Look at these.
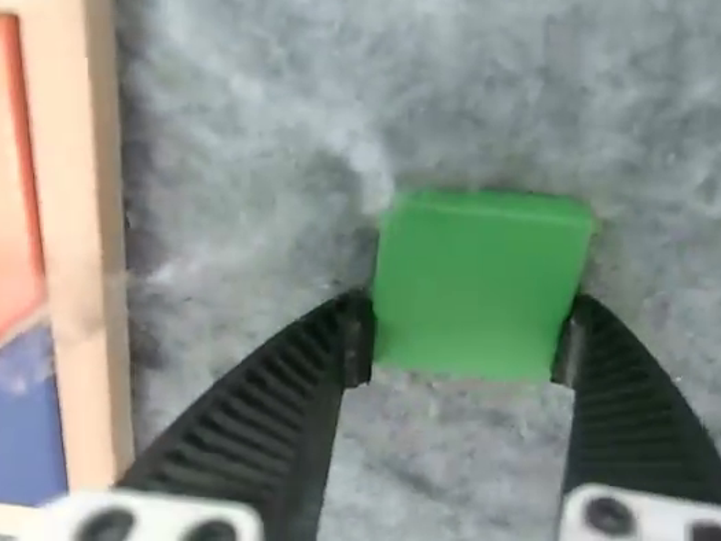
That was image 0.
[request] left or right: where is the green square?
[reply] Right.
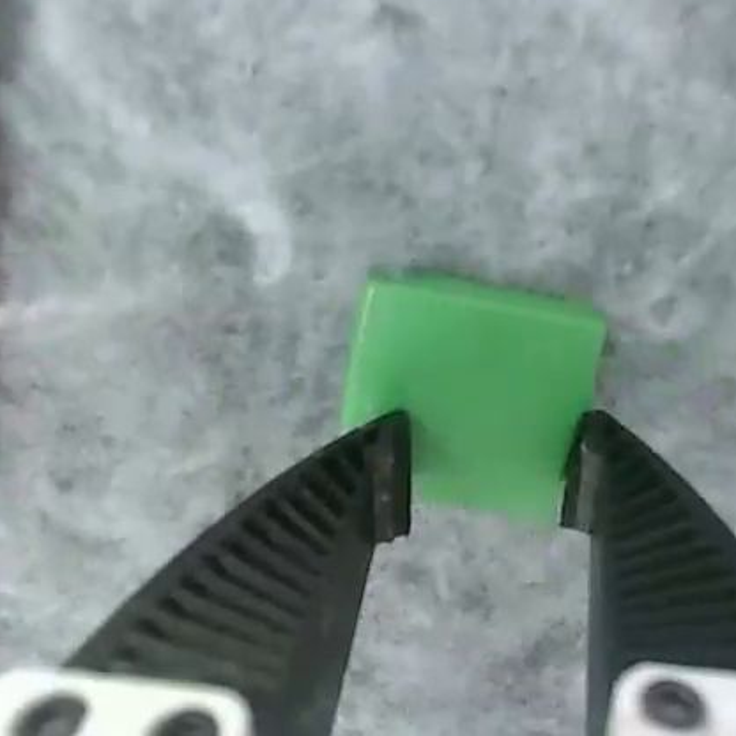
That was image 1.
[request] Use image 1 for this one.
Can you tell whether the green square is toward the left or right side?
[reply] Right.
